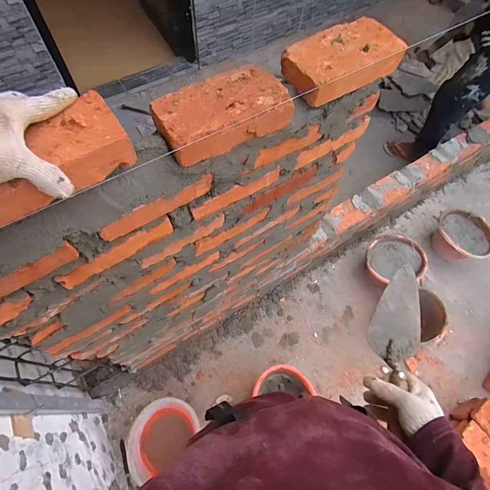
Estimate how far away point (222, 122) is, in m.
0.462
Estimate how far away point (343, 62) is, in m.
0.520
